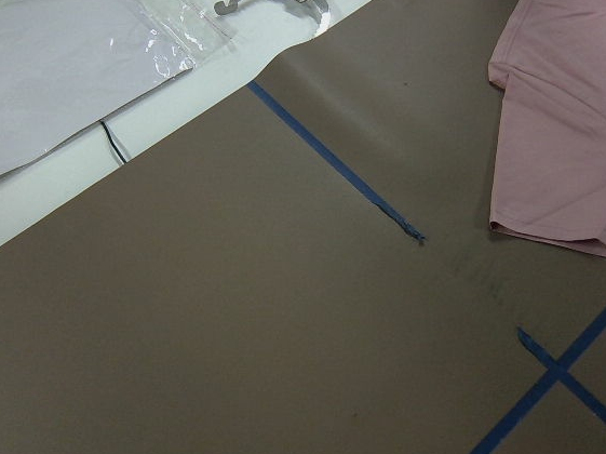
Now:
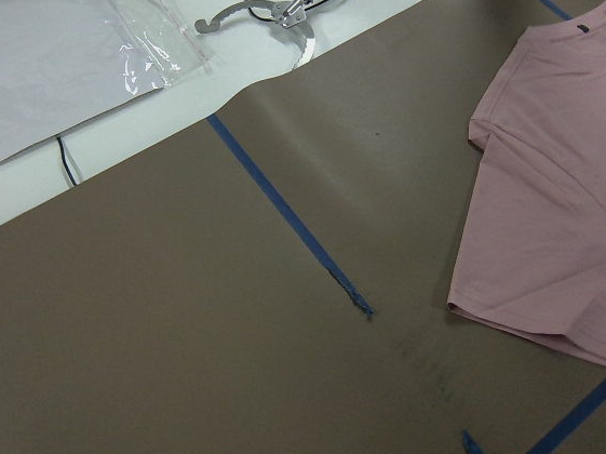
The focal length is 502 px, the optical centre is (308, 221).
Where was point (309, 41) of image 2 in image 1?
[324, 12]
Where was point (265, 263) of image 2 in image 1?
[320, 205]
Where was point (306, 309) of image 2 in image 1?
[363, 241]
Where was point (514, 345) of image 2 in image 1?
[553, 253]
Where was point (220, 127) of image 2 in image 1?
[260, 91]
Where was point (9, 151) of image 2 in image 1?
[58, 139]
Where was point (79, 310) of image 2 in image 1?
[160, 261]
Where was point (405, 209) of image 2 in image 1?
[440, 146]
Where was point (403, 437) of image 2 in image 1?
[465, 338]
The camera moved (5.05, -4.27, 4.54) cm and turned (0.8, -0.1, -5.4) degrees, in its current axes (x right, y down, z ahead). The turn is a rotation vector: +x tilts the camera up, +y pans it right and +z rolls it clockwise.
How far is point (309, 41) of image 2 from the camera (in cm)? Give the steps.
Same point in image 1: (324, 12)
Lens distortion: small
With the camera's turn undone = (324, 12) rotated by (-0.8, 0.1, 5.4) degrees = (344, 23)
Parallax in x = 344 - 309 = 35 px
Pixels from centre = 344 - 308 = 36 px
Depth = (focal length * move right - pixels from centre * move ahead) / parallax = (502 * 5.05 - 36 * 4.54) / 35 = (2535.1 - 163.44) / 35 = 2371.66 / 35 = 67.8 cm
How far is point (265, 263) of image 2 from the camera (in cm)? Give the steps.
Same point in image 1: (320, 205)
Lens distortion: small
With the camera's turn undone = (320, 205) rotated by (-0.8, 0.1, 5.4) degrees = (322, 213)
Parallax in x = 322 - 265 = 57 px
Pixels from centre = 322 - 308 = 14 px
Depth = (focal length * move right - pixels from centre * move ahead) / parallax = (502 * 5.05 - 14 * 4.54) / 57 = (2535.1 - 63.56) / 57 = 2471.54 / 57 = 43.4 cm
